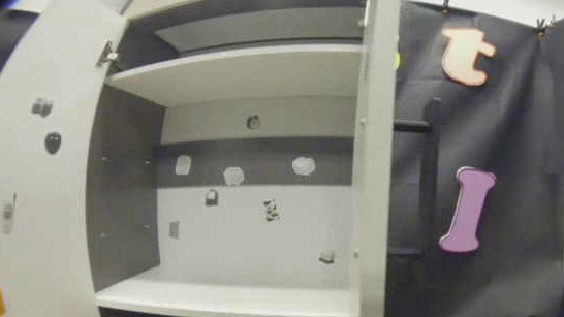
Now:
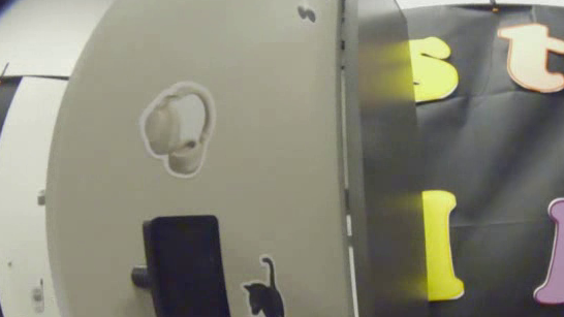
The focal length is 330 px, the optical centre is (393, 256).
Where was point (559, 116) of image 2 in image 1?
[474, 104]
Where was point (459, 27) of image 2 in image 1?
[409, 21]
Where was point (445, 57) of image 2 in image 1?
[397, 45]
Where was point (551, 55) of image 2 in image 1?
[480, 56]
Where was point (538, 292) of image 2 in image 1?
[442, 242]
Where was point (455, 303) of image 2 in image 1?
hidden
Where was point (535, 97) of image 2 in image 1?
[458, 87]
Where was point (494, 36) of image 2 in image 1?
[437, 33]
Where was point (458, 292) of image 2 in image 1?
hidden
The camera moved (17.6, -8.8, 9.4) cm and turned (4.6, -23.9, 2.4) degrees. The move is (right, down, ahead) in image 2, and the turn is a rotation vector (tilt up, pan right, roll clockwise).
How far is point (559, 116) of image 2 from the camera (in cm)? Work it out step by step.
Same point in image 1: (474, 104)
Lens distortion: too large to triangulate
Depth by eye ≈ 69.0 cm
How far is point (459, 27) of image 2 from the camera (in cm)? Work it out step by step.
Same point in image 1: (409, 21)
Lens distortion: too large to triangulate
Depth by eye ≈ 72.4 cm
